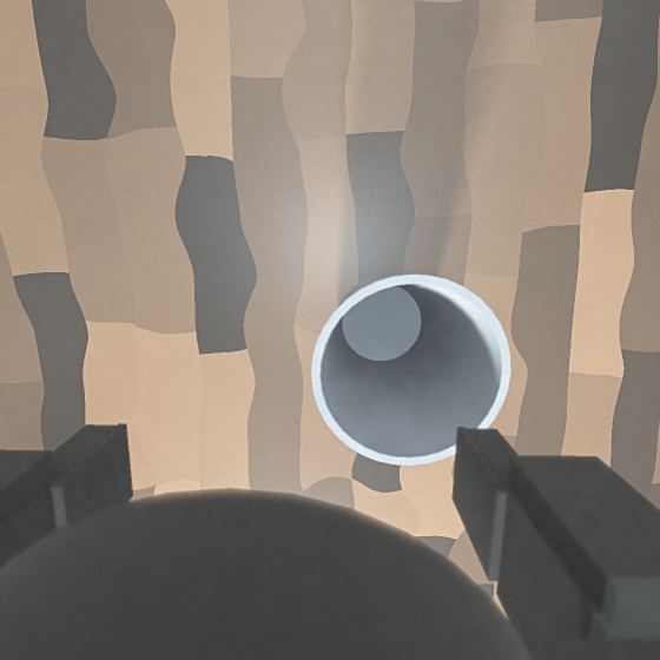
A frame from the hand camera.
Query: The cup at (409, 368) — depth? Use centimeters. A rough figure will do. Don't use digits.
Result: Twenty-three centimetres
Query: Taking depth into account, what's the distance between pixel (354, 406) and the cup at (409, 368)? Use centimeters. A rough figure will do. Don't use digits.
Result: Five centimetres
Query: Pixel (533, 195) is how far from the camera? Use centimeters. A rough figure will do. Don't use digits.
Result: Twenty-four centimetres
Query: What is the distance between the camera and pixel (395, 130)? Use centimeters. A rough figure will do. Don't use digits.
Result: Twenty-three centimetres
